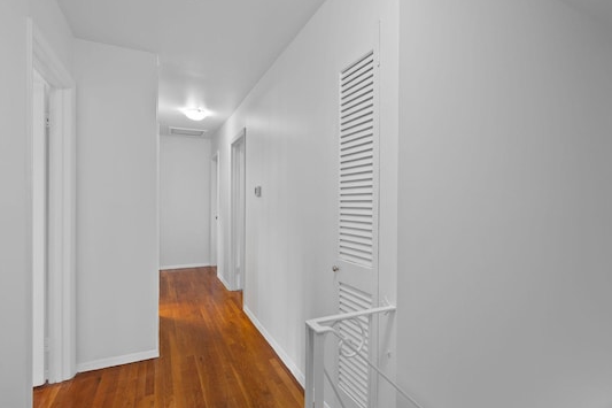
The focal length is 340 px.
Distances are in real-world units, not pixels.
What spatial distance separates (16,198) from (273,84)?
211cm

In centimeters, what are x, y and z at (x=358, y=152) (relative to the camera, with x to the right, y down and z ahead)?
(28, -27, 175)

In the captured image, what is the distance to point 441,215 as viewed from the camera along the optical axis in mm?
1580

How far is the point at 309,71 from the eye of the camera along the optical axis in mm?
2326

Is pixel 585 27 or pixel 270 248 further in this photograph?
pixel 270 248

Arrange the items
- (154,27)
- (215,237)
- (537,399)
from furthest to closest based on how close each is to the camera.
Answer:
1. (215,237)
2. (154,27)
3. (537,399)

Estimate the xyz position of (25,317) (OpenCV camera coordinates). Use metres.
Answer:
(-1.29, 0.53, 1.58)

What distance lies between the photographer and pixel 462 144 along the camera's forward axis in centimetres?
164

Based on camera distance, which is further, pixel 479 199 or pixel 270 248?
pixel 270 248

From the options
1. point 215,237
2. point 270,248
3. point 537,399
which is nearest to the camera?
point 537,399

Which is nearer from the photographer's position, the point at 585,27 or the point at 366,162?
the point at 366,162

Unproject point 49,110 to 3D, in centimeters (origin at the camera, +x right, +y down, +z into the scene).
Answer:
(-182, -66, 244)

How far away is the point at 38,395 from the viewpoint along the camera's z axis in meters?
2.26

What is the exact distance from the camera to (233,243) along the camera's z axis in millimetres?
4797

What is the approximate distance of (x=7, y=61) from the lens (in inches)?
57.2

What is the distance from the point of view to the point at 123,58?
279 cm

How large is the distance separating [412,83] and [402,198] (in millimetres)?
518

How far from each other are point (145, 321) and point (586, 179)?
3455 millimetres

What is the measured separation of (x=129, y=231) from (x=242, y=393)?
156 cm

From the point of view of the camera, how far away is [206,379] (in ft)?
8.00

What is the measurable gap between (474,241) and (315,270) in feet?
3.31

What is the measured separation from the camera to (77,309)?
261 cm

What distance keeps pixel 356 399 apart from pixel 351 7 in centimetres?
208
